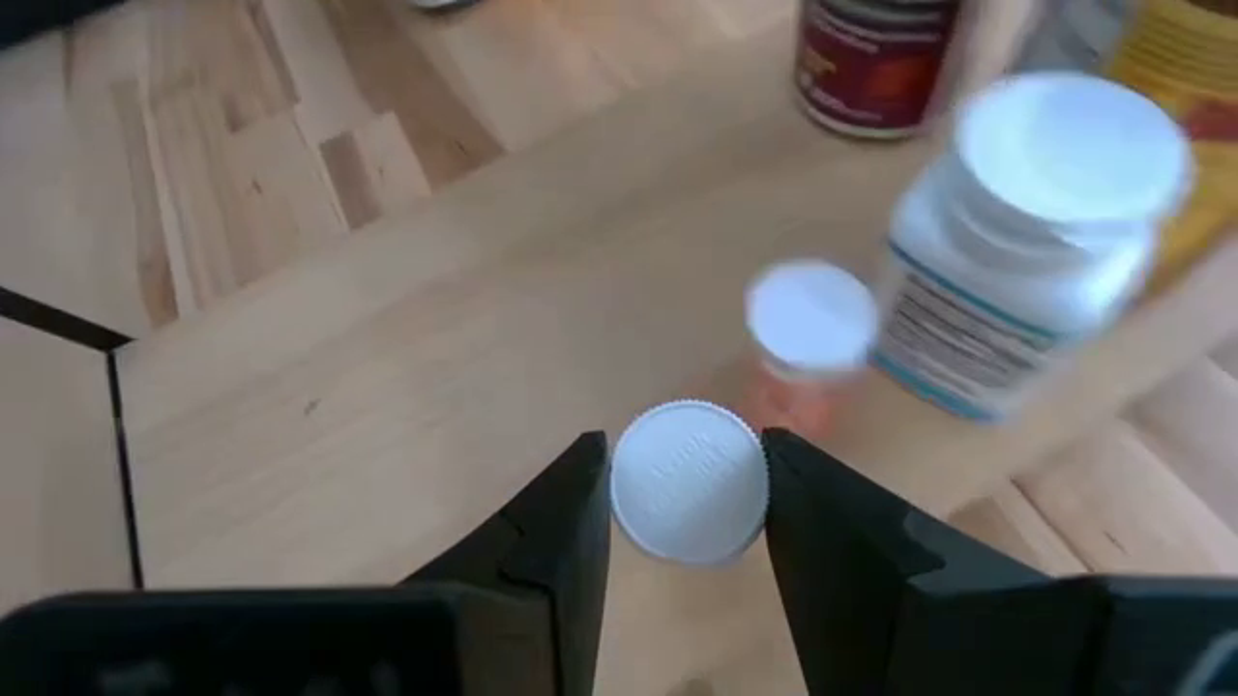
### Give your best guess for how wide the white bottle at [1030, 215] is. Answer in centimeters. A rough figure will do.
~5 centimeters

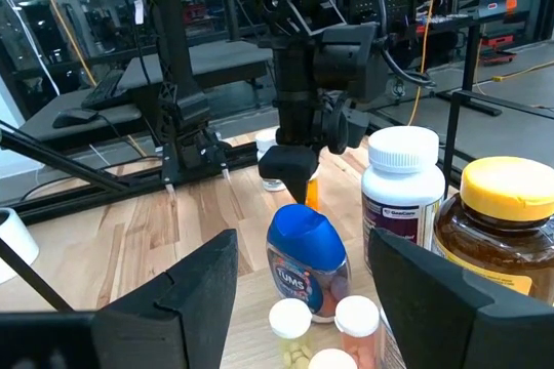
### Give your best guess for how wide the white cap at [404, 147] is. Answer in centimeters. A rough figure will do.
~5 centimeters

